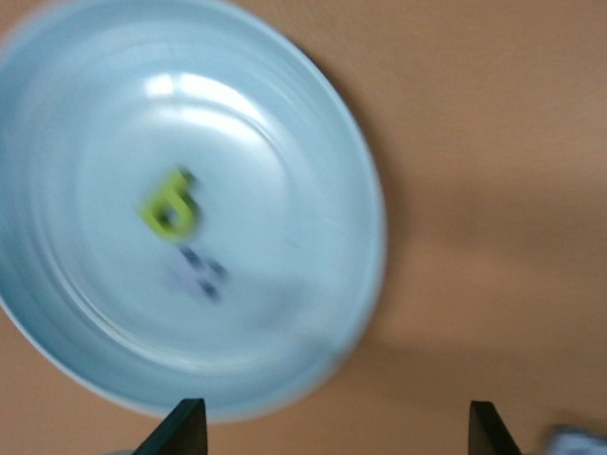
gripper line to the green letter at (169, 203), vertical (wrist cam): 0.083 m up
L/R of the green letter at (169, 203) w.r.t. gripper: left
the green letter at (169, 203) forward offset from the jaw tips along the gripper's axis: 0.054 m
